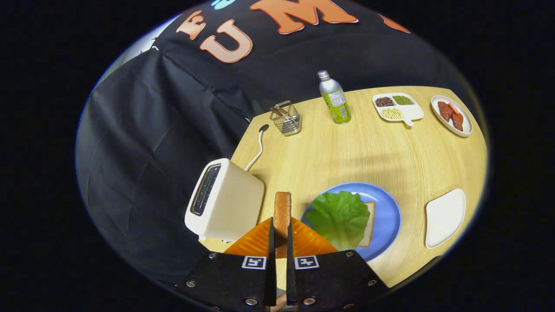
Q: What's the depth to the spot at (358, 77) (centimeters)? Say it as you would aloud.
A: Forty-five centimetres.
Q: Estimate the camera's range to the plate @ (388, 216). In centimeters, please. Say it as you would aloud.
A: Nineteen centimetres.
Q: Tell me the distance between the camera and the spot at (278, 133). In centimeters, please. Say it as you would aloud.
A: Fifty-six centimetres.
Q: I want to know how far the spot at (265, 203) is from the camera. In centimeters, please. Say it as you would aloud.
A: Thirty-nine centimetres.
